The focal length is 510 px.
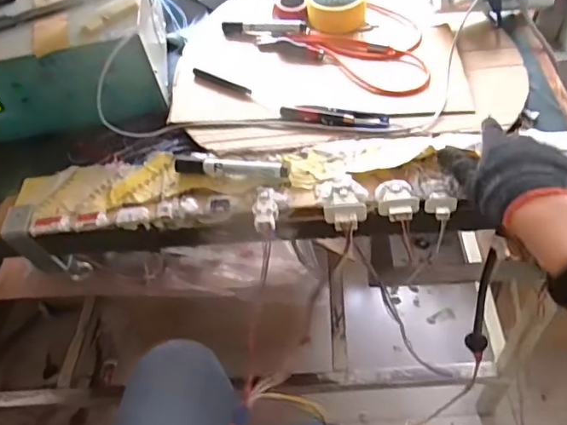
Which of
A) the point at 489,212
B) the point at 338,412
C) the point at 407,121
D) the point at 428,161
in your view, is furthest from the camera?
the point at 338,412

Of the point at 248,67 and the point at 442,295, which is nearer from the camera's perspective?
the point at 248,67

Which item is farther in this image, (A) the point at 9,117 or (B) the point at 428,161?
(A) the point at 9,117

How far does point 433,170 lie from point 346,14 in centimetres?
34.1

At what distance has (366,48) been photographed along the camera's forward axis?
71.1 centimetres

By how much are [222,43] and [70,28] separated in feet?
0.729

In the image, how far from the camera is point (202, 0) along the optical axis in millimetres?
835

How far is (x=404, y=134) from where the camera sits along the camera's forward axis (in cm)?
58.7

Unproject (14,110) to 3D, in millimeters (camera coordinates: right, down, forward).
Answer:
(-347, -134, 671)

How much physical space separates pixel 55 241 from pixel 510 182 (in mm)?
503

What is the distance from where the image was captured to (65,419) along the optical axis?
4.009ft

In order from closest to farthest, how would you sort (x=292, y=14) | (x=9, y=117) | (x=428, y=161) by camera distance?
(x=428, y=161) → (x=9, y=117) → (x=292, y=14)

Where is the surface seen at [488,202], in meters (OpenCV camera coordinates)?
(0.189, -0.010, 0.459)

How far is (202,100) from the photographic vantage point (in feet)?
2.185

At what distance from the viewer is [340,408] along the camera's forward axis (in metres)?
1.237

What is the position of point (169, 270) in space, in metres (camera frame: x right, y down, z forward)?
(-0.199, 0.100, 0.912)

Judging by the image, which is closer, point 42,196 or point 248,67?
point 42,196

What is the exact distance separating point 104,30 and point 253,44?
0.219 meters

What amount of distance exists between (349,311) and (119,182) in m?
0.729

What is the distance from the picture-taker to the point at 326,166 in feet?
1.872

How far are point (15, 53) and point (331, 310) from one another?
2.414ft

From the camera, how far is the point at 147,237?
0.596m

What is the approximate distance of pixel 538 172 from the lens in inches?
17.14
